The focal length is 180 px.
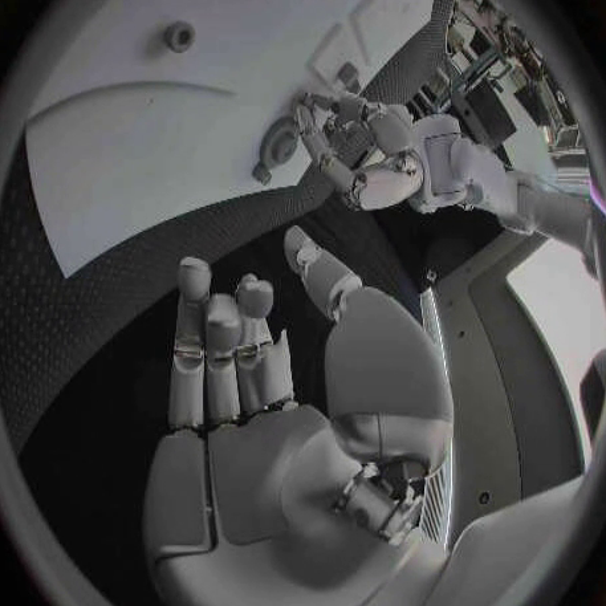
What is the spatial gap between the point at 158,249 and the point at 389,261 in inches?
91.85

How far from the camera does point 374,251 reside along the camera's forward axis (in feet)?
6.178

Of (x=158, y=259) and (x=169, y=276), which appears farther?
(x=169, y=276)

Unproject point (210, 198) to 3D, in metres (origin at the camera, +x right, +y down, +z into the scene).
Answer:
(-0.107, -0.097, 0.176)

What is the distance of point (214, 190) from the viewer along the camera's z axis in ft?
0.562

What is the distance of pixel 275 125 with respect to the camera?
0.162 metres

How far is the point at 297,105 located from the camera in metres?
0.154

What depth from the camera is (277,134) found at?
168 millimetres

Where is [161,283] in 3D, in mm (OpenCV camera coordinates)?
(-203, -23, 206)

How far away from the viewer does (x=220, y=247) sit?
0.981 feet

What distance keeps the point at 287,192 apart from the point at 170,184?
0.930 feet

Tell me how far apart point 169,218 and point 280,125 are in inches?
5.71

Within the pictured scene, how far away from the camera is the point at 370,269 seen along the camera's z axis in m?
1.696

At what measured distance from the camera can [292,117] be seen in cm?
17.2

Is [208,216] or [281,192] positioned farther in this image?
[281,192]

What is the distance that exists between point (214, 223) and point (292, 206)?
10.87 inches

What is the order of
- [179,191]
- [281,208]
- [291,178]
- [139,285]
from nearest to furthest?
[179,191] → [139,285] → [291,178] → [281,208]

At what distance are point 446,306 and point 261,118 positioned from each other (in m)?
2.713

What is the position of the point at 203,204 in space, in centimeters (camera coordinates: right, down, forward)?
(-11.4, -9.1, 17.4)

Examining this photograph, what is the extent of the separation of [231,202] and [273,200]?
13.1cm

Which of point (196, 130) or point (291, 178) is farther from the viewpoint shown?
point (291, 178)

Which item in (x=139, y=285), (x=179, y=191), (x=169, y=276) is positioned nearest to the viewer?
(x=179, y=191)

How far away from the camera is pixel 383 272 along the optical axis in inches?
73.84
